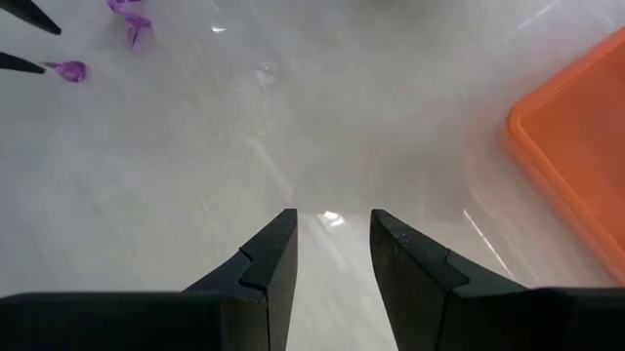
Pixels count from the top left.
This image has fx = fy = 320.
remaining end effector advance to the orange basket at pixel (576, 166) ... 6.7 cm.
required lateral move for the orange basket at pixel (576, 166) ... Right.
